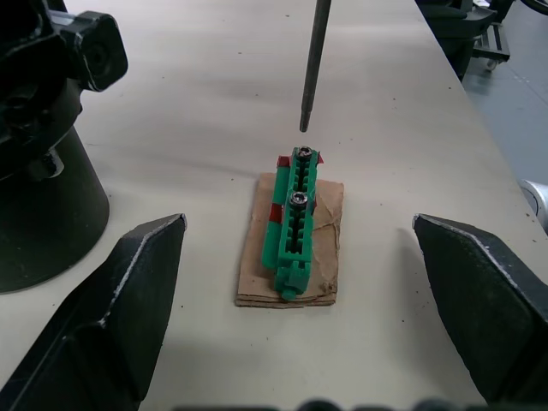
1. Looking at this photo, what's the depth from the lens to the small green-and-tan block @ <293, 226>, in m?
approx. 0.097m
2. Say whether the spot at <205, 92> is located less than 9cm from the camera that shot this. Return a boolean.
false
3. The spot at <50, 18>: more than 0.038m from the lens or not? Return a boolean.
true
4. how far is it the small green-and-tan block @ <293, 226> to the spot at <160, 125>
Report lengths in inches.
approx. 3.4in
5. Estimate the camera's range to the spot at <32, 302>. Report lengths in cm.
approx. 9.2cm
